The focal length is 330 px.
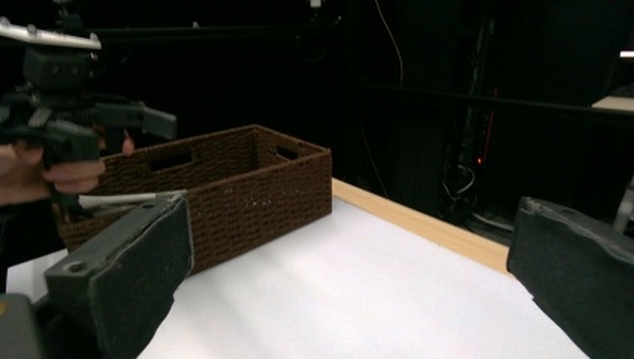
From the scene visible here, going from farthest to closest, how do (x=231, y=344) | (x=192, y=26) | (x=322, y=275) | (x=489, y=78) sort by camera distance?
1. (x=489, y=78)
2. (x=192, y=26)
3. (x=322, y=275)
4. (x=231, y=344)

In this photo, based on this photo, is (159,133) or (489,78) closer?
(159,133)

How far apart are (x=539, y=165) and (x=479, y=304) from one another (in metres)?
1.214

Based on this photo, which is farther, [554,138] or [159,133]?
[554,138]

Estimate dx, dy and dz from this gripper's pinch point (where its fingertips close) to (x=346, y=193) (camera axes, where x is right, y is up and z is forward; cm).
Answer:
(5.4, -2.4, 57.3)

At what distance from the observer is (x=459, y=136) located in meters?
1.602

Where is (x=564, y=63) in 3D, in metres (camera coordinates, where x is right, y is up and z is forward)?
(0.971, 0.453, 1.263)

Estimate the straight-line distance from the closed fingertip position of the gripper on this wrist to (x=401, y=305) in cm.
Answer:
31.6

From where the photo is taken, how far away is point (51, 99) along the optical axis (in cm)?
30.0

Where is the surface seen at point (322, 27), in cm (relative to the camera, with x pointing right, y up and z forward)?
(2.1, 53.8, 115.1)

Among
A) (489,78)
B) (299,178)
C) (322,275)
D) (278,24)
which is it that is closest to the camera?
(322,275)

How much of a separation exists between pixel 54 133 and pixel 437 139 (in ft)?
4.292

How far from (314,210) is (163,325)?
27.7cm

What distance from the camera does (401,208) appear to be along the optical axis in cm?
62.8

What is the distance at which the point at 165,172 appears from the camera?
635 mm

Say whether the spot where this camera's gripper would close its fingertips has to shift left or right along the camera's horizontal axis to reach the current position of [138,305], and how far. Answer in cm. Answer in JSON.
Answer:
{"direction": "left", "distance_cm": 4.7}

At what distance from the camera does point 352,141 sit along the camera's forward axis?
4.540 feet

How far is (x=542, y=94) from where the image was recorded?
1.345 m

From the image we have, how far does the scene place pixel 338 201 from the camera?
0.622m

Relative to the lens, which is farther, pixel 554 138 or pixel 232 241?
pixel 554 138

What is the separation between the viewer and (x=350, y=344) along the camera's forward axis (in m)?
0.335

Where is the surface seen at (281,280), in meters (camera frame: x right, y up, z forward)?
(-0.046, -0.134, 0.429)

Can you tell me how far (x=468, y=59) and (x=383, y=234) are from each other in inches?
48.39

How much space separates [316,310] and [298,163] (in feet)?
0.721

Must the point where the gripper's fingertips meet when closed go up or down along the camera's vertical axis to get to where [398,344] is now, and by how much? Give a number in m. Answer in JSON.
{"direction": "down", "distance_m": 0.163}

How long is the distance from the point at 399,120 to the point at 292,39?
1.928ft

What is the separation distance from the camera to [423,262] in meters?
0.448
